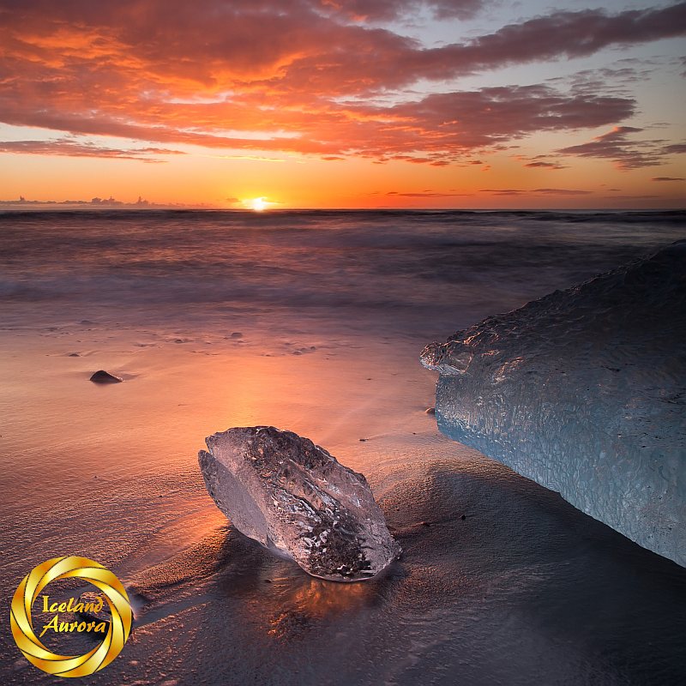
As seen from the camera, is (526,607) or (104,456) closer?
(526,607)

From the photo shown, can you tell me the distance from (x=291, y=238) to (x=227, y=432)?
73.3 feet

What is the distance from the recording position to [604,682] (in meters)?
1.40

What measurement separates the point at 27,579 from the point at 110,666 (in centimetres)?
48

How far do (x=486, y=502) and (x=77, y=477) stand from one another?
1.66m

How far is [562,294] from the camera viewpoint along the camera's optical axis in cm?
225

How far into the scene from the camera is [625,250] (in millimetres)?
18438

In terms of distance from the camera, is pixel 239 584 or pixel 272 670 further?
pixel 239 584

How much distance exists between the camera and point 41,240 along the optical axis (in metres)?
20.0

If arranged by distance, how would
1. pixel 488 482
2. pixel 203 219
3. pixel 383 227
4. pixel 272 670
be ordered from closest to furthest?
pixel 272 670 → pixel 488 482 → pixel 383 227 → pixel 203 219

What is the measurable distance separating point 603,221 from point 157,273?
100ft

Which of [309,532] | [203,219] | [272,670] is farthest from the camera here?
[203,219]

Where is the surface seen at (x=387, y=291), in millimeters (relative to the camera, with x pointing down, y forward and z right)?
(-966, 10891, 822)

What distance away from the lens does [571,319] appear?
204 cm

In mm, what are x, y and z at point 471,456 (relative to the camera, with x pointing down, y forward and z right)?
(521, 2686, 588)

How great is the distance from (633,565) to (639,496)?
1.29ft

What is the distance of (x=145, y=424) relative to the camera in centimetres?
310

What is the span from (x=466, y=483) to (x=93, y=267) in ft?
42.7

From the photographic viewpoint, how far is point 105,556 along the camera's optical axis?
1856mm

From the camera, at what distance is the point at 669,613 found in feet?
5.34

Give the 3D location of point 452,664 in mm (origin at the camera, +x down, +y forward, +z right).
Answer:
(790, 1437, 268)

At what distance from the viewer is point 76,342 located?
5.36m

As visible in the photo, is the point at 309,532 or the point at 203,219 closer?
the point at 309,532
